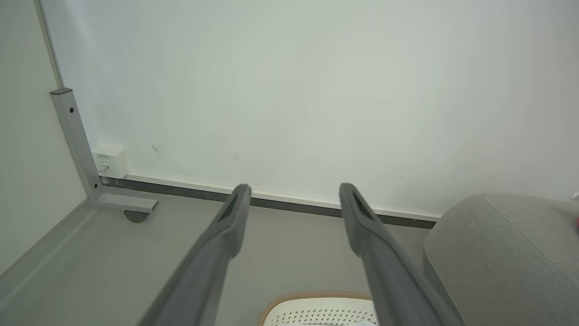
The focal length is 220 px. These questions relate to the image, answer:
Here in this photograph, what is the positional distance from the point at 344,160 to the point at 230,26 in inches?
19.93

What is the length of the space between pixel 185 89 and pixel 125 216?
43.2 centimetres

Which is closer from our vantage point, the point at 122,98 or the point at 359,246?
the point at 359,246

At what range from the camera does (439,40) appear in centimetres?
55.7

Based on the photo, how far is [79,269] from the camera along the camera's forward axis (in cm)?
53.2

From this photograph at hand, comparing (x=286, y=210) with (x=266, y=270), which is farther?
(x=286, y=210)

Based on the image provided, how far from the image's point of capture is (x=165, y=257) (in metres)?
0.606

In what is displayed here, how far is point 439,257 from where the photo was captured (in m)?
0.579

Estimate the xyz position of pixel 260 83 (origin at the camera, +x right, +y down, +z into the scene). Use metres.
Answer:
(-0.080, -0.248, 0.618)

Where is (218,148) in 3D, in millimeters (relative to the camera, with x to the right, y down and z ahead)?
(-231, -77, 720)

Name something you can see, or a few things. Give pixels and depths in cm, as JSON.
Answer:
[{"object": "basket", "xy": [316, 310], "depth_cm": 45.2}]

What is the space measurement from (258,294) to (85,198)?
1.843ft

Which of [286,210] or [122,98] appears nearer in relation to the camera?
[122,98]

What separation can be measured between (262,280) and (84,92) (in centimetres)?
75.2

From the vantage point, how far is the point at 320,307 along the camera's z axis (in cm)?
45.0

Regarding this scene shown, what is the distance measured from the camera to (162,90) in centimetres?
62.5

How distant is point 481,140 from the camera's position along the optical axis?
700 millimetres

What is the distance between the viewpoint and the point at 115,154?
26.98 inches
